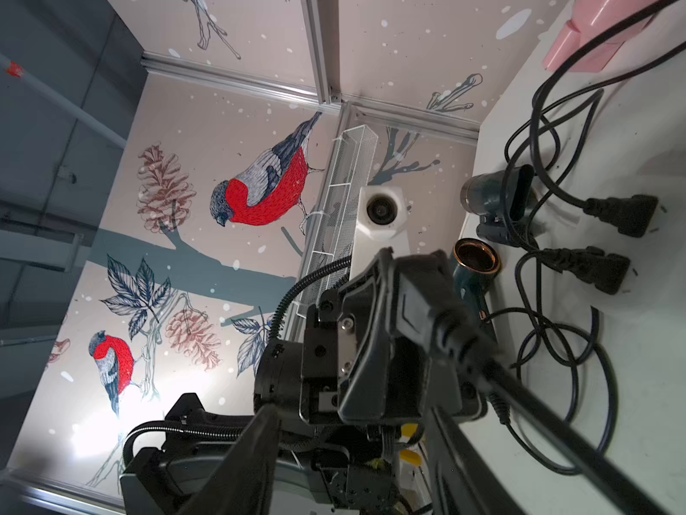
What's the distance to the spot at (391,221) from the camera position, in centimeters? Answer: 19.9 centimeters
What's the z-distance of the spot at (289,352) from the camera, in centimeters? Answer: 23.7 centimeters
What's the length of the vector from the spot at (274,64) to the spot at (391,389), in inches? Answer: 32.0 inches
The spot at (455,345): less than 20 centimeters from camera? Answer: yes
